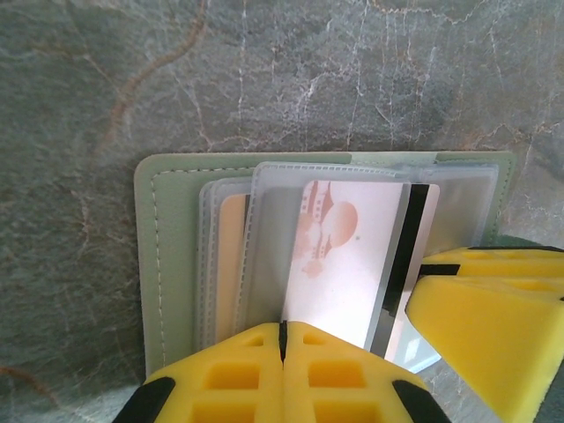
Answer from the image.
(1) Depth ordering question: the spot at pixel [411, 159] in front of the spot at pixel [508, 389] relative to the camera? (Y/N)
Solution: N
(2) Which of the spot at pixel [285, 150] and the spot at pixel [70, 197] is at the greater distance from the camera? Tell me briefly.
Solution: The spot at pixel [285, 150] is more distant.
(3) Depth of the spot at pixel [97, 149] from the viewer? A rough figure will do. Tell me briefly.
Solution: 7 cm or so.
(4) Estimate the real-world distance between the spot at pixel [349, 22] and the spot at pixel [411, 159]. A rough figure will do. Tell me briefly.
Solution: Somewhere around 5 cm.
(5) Would the spot at pixel [164, 37] be more than 10 cm from the camera in this shot? (Y/N)
Solution: N
(6) Please verify whether the lens is less than 6 cm from the spot at pixel [349, 22]. (Y/N)
Solution: N
